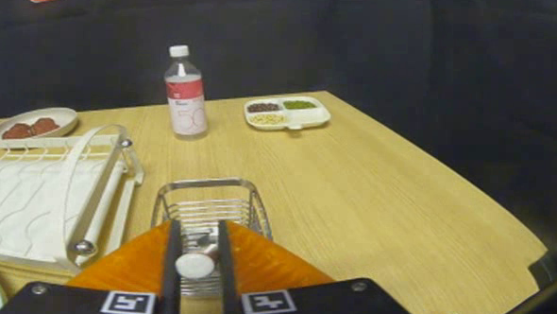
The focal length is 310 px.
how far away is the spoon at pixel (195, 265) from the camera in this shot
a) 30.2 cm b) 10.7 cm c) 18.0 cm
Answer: b) 10.7 cm
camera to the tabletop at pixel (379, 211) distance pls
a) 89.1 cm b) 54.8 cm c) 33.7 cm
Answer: c) 33.7 cm
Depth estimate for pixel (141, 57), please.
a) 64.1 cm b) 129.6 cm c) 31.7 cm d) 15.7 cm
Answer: a) 64.1 cm
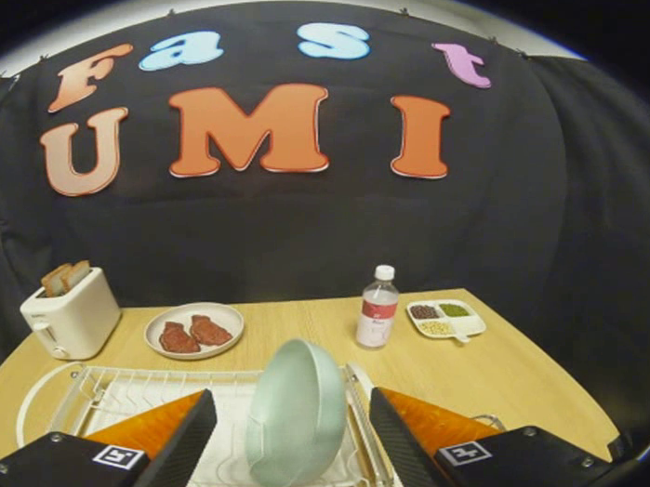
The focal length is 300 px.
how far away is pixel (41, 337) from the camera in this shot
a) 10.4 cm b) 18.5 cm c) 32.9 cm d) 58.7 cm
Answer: c) 32.9 cm
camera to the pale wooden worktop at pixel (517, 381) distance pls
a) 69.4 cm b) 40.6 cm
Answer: b) 40.6 cm
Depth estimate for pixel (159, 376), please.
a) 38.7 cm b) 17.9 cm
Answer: a) 38.7 cm
